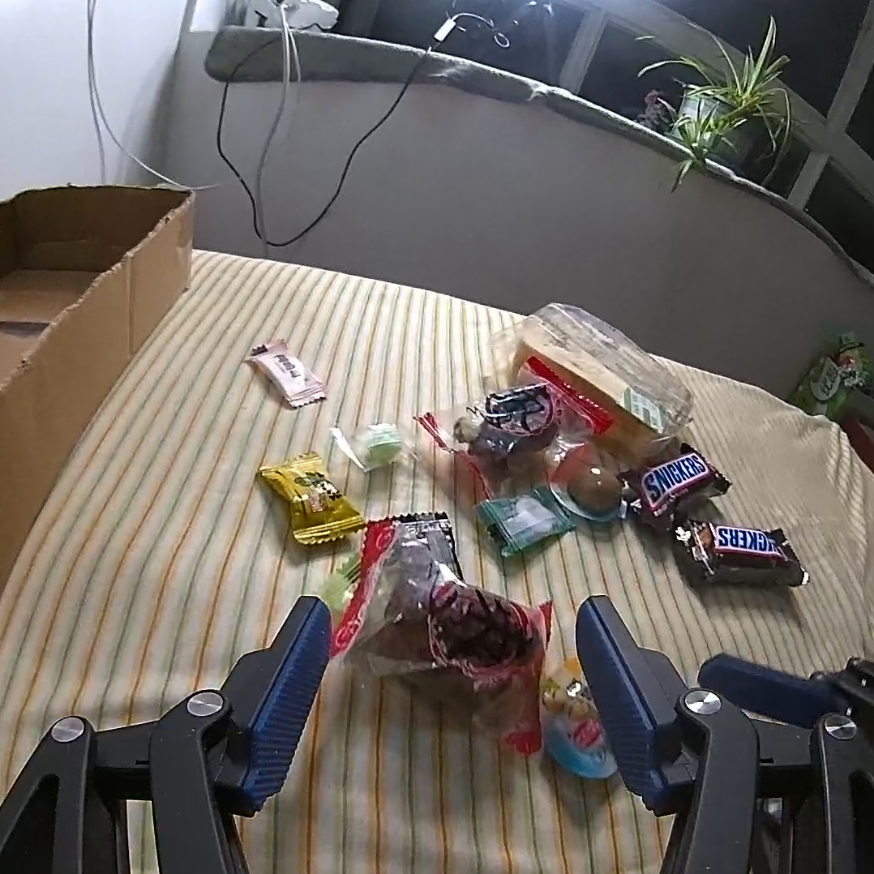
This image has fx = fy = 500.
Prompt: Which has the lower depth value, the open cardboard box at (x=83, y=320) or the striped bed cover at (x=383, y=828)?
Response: the striped bed cover

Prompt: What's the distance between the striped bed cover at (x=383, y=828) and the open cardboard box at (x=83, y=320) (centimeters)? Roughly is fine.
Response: 20 centimeters

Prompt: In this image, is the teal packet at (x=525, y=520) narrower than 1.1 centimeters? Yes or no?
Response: no

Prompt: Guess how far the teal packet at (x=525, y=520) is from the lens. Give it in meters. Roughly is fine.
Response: 0.21 meters

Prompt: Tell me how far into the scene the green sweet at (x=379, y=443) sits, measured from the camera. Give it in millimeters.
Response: 213 millimeters

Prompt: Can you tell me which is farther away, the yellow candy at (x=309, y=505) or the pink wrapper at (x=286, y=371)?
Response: the pink wrapper

